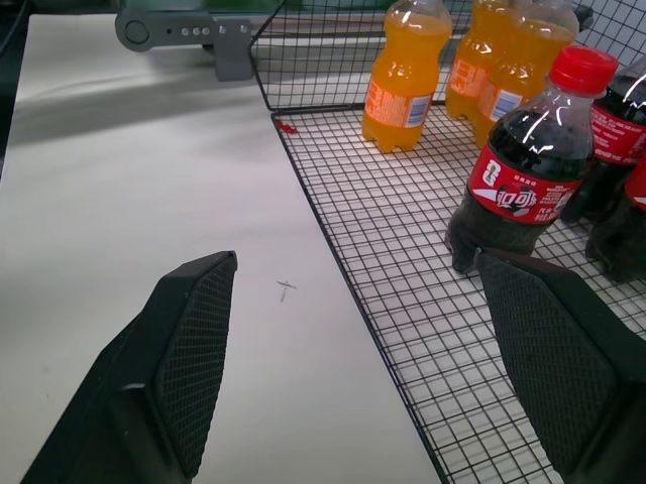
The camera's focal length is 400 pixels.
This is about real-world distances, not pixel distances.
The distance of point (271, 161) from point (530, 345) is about 32.1 centimetres.
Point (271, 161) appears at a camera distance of 37.2 centimetres.
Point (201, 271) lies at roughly 8.1 centimetres from the camera.
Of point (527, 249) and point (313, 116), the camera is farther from point (313, 116).
